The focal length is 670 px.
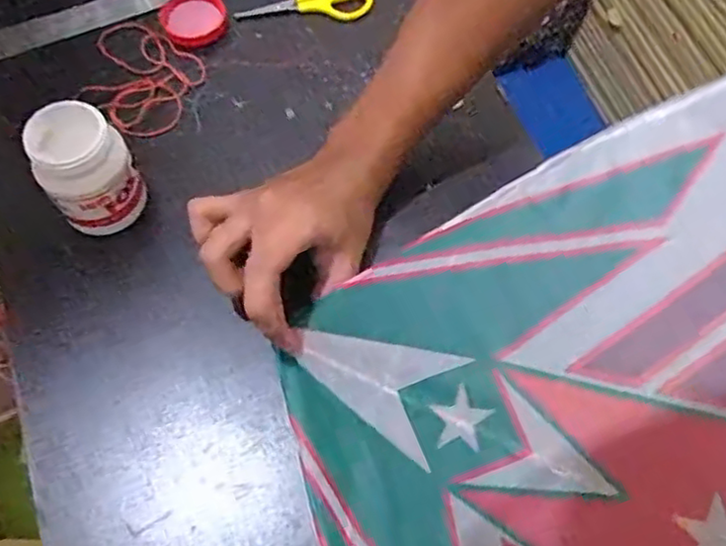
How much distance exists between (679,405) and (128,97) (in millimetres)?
435

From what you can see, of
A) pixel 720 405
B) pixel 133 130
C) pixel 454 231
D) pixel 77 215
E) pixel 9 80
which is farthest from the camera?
pixel 9 80

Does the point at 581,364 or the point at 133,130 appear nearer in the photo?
the point at 581,364

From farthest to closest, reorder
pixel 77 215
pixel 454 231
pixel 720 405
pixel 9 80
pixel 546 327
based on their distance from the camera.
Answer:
pixel 9 80 → pixel 77 215 → pixel 454 231 → pixel 546 327 → pixel 720 405

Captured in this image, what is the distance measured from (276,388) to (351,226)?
0.115m

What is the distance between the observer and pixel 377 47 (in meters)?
0.539

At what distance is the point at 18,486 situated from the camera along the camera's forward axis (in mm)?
1021

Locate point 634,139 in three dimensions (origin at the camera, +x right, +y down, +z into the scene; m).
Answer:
(0.148, -0.072, 0.363)

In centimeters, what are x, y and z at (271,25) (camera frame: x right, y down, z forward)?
(-7.6, -20.6, 55.4)

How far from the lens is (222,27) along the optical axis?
21.60 inches

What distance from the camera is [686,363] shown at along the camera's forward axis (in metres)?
0.324

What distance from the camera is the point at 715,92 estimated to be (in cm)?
35.2

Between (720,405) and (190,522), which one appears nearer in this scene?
(720,405)

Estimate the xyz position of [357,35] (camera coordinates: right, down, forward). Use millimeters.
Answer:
(-5, -196, 550)

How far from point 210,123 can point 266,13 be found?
0.113 m

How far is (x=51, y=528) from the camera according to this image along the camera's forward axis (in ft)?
1.299

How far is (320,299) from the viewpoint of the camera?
16.63 inches

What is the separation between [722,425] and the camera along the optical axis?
1.020ft

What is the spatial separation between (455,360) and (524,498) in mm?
79

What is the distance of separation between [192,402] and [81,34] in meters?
0.335

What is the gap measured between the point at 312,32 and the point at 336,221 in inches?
8.85

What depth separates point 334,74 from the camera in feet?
1.758
